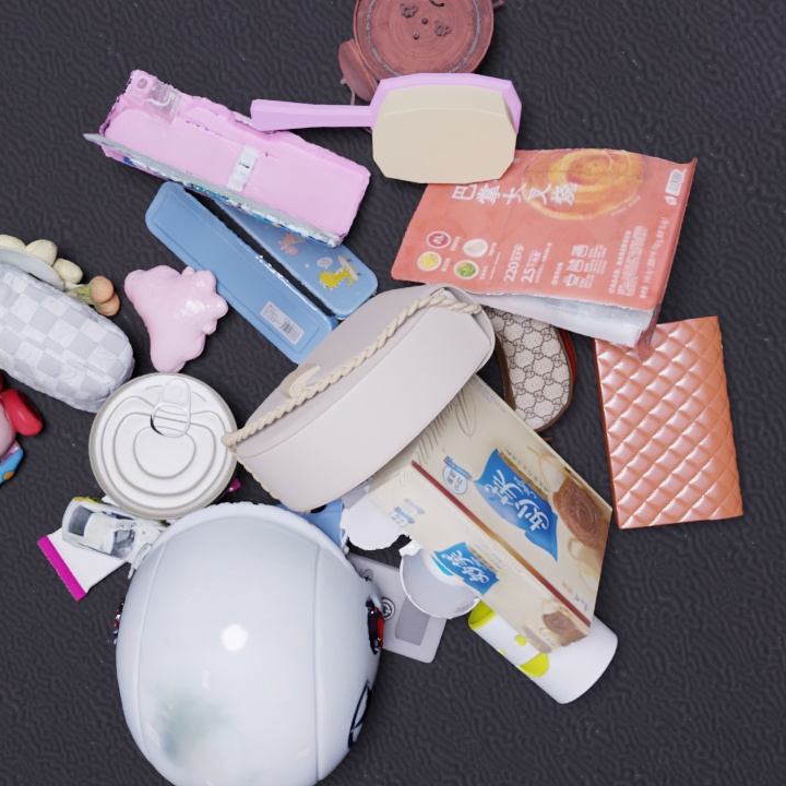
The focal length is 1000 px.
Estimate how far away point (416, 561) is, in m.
0.827
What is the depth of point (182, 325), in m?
0.891
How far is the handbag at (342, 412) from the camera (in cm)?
80.3
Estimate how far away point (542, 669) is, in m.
0.851
